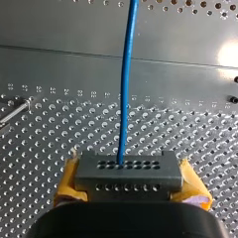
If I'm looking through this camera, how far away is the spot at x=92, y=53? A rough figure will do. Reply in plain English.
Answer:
Roughly 42 cm from the viewpoint.
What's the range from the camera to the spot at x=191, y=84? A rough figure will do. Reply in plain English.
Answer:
Close to 43 cm.
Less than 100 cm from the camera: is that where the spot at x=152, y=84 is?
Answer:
Yes
